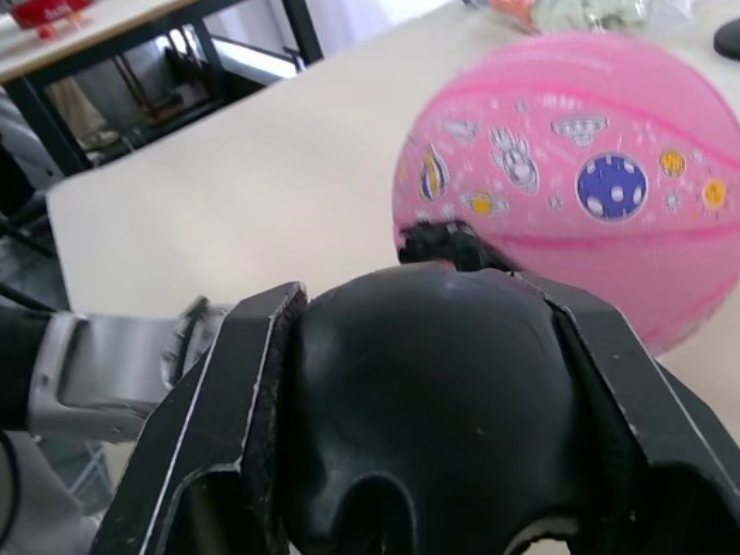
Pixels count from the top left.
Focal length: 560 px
estimated depth of the spot at pixel (557,384) (cm) = 6.5
viewer distance to the spot at pixel (38,363) (cm) = 25.5
the spot at pixel (502,123) z distance from camera (cm) = 23.3
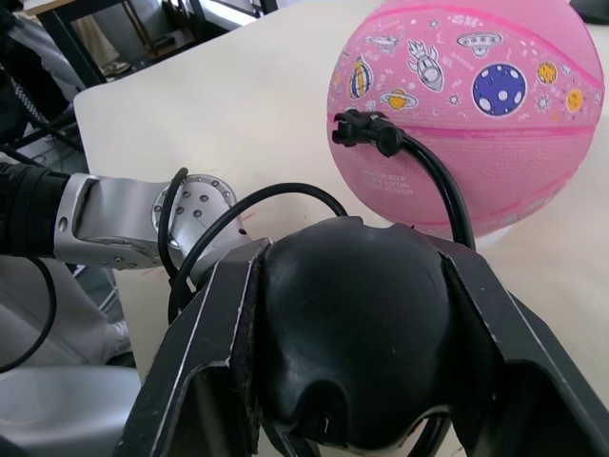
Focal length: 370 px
estimated depth of the spot at pixel (431,384) (cm) = 6.0
viewer distance to the spot at pixel (458,132) (cm) = 19.4
the spot at pixel (325,360) z distance from camera (cm) = 6.1
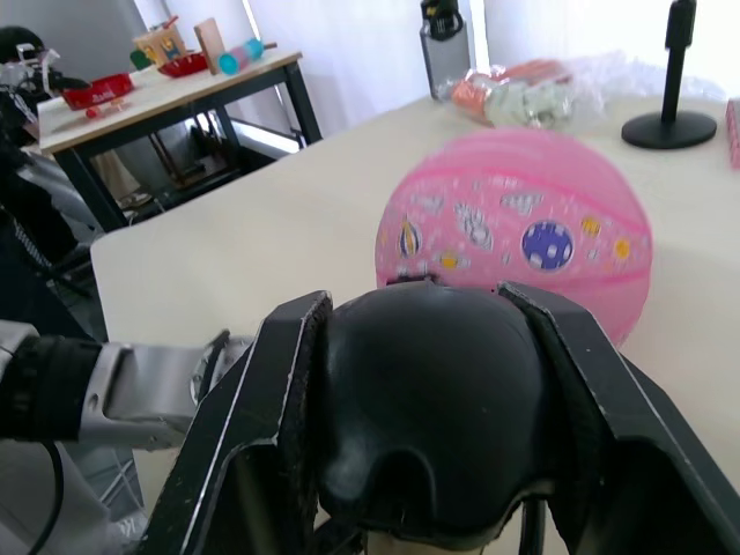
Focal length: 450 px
estimated depth of the spot at pixel (612,104) (cm) = 62.8
viewer distance to the spot at pixel (528,293) (cm) = 8.3
the spot at pixel (401,360) z distance from camera (cm) = 6.6
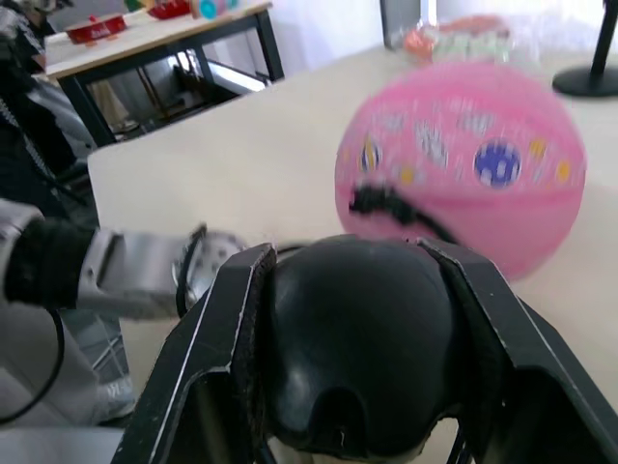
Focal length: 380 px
estimated depth of the spot at pixel (394,160) (cm) = 23.5
viewer distance to the spot at pixel (285,433) (cm) = 6.1
the spot at pixel (342,271) z distance from camera (cm) = 6.9
